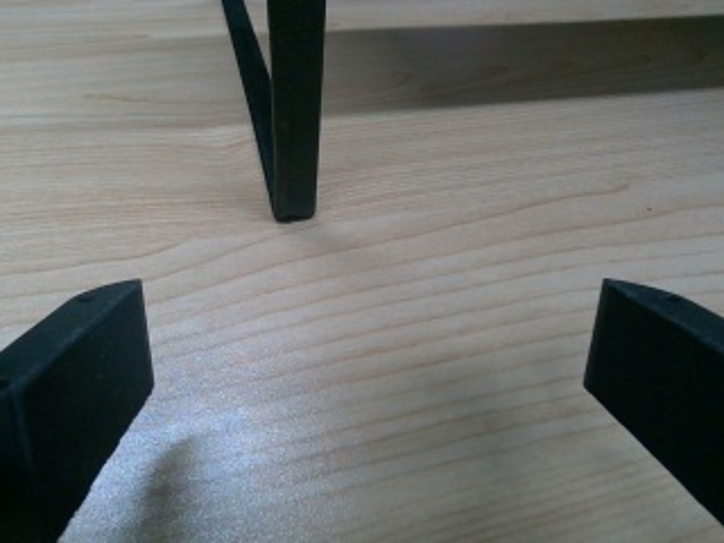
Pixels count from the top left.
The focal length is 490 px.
the point at <446, 132> vs the point at <636, 50> closest - The point at <446, 132>
depth reading for the point at <720, 304> - 169 millimetres
the point at <225, 69> z distance from camera - 245 millimetres
the point at <458, 349> range from camera - 144 millimetres
closer to viewer the point at <141, 507> vs the point at <704, 408> - The point at <704, 408>
the point at <141, 507> → the point at <446, 132> length - 188 millimetres
true distance the point at <636, 50> to the point at <704, 408> - 306 millimetres
the point at <225, 69> / the point at <458, 349> distance - 189 millimetres
